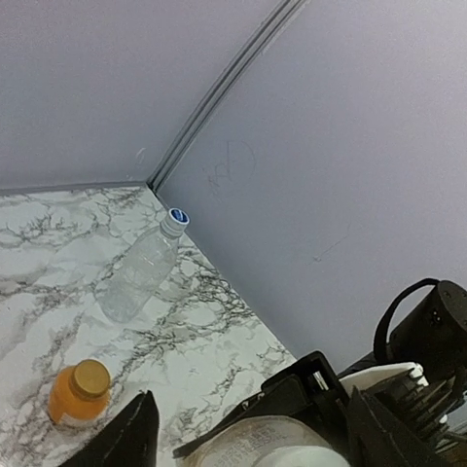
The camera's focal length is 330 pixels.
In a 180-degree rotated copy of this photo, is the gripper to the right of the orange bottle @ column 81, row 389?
No.

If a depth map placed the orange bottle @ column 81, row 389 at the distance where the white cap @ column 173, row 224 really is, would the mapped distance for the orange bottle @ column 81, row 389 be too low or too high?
Too high.

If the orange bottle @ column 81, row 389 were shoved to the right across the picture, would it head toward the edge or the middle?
The middle.

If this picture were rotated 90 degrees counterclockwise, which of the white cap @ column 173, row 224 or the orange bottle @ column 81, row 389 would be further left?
The white cap.

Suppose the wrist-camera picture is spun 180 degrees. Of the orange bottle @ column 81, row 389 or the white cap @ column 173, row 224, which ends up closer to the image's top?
The orange bottle.

